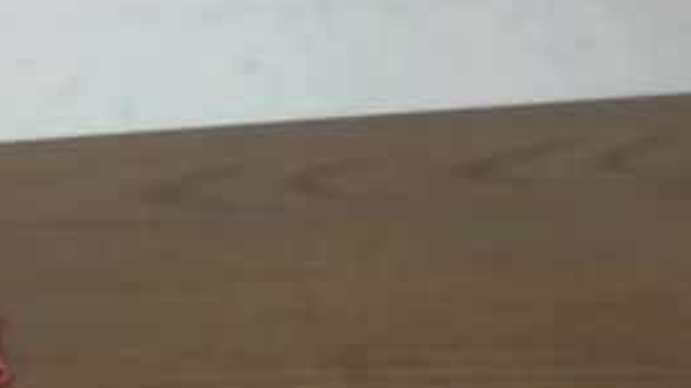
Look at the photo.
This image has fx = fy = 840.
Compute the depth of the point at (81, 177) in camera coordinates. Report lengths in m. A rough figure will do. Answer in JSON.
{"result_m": 0.54}

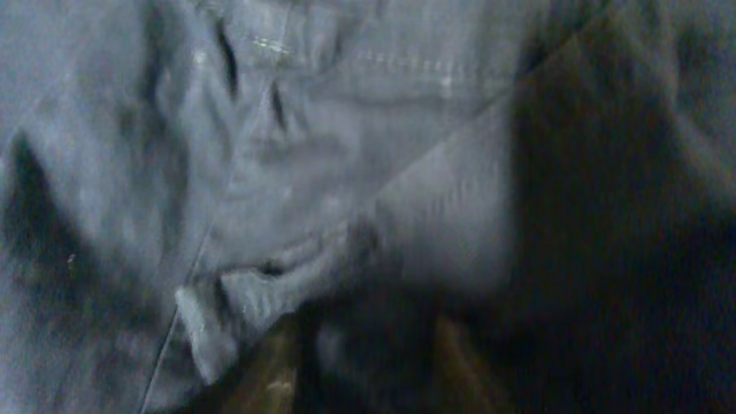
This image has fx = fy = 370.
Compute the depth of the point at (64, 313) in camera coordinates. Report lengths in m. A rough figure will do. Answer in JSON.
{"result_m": 0.10}

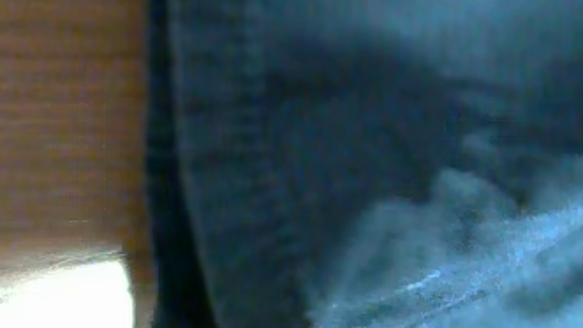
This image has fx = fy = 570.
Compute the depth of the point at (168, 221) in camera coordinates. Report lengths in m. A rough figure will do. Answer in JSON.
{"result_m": 0.11}

